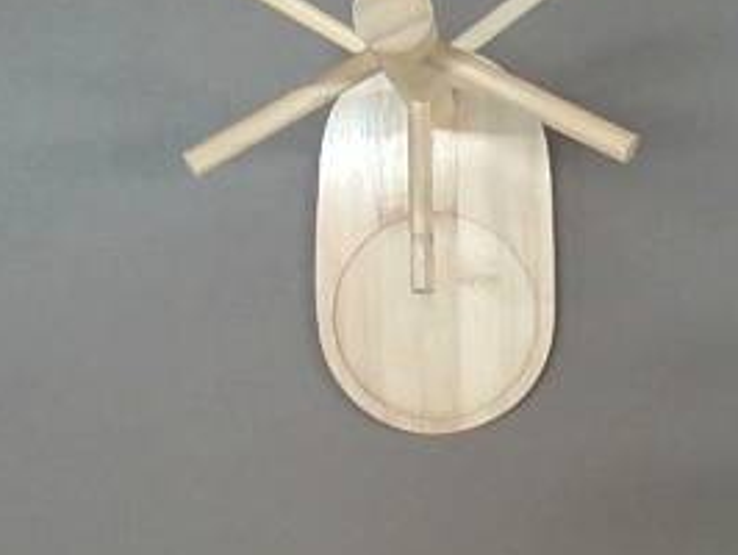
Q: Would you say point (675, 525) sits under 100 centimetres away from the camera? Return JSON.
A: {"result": true}
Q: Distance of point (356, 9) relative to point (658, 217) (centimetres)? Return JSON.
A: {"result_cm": 32.7}
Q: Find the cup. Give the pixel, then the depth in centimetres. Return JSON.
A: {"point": null, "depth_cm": null}
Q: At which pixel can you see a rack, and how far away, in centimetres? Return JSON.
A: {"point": [431, 256], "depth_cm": 45.5}
